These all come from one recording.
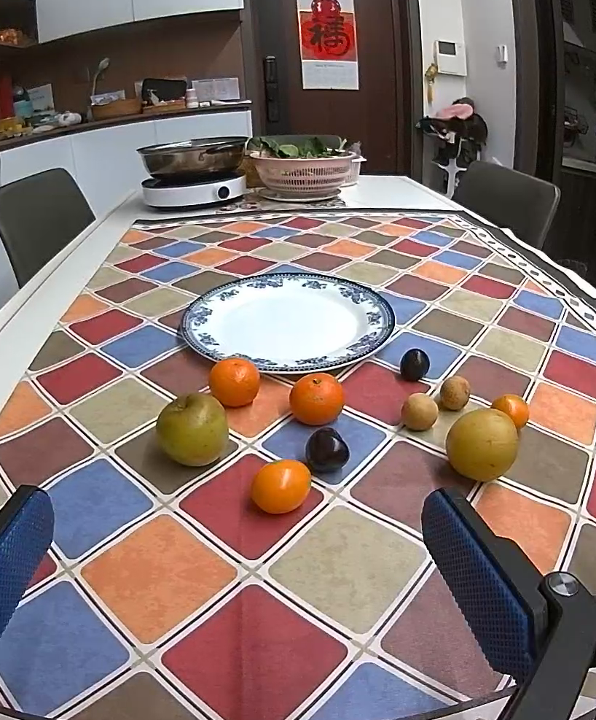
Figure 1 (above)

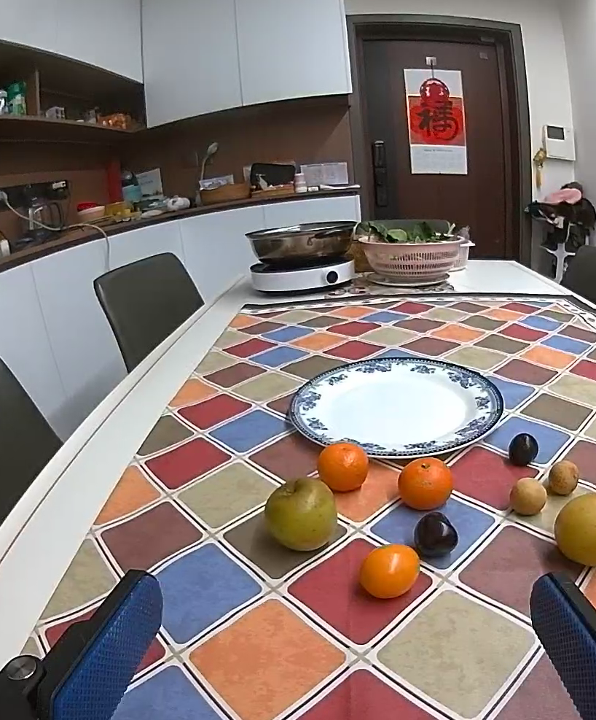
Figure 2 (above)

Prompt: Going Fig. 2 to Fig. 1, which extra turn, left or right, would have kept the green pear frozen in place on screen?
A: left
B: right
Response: A

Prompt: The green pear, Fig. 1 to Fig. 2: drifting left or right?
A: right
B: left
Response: A

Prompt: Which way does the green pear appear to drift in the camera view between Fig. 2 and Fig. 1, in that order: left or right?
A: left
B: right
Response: A

